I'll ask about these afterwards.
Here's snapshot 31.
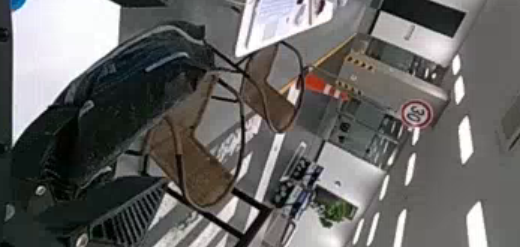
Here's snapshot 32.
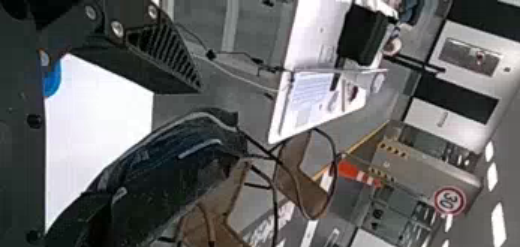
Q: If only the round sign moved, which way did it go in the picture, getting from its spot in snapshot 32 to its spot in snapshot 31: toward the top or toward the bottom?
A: toward the top
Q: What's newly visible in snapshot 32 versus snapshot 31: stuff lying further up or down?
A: up
